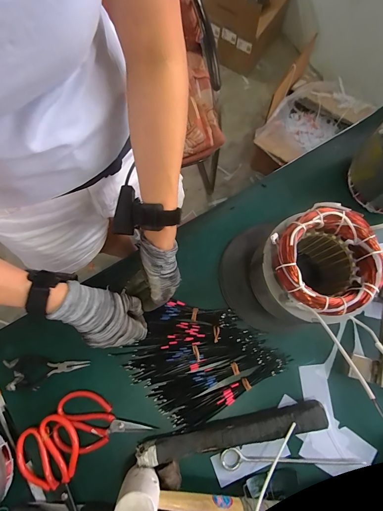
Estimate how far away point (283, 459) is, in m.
0.428
